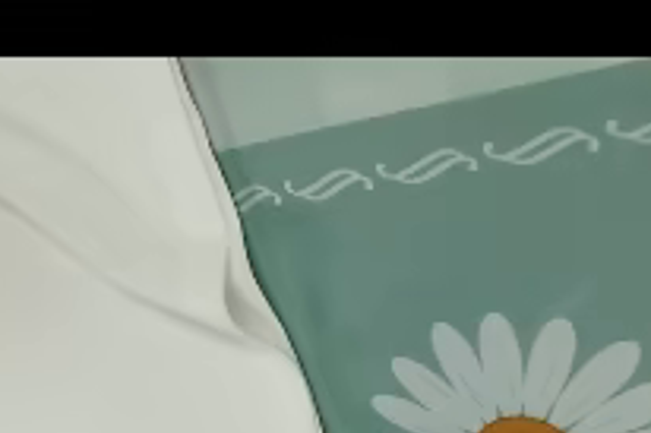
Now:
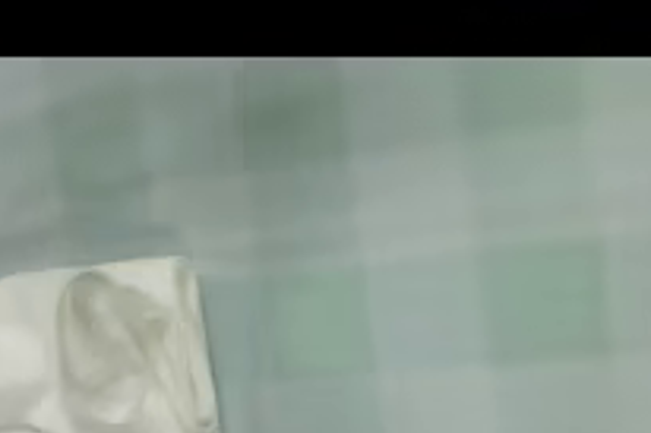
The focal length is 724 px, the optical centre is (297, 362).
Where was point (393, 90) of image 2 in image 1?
out of view
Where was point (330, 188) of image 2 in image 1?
out of view
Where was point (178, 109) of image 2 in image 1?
out of view
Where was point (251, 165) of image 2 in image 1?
out of view
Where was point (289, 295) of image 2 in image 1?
out of view
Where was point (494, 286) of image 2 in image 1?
out of view
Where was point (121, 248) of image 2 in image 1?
out of view
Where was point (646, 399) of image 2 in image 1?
out of view
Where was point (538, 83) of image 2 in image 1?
out of view
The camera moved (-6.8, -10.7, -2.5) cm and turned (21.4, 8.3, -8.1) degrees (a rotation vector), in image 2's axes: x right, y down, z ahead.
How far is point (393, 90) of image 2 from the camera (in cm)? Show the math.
Match in image 1: out of view, so can't triangulate
Estimated depth ~ 26.0 cm
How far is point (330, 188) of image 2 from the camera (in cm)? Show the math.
Match in image 1: out of view, so can't triangulate
Estimated depth ~ 26.9 cm
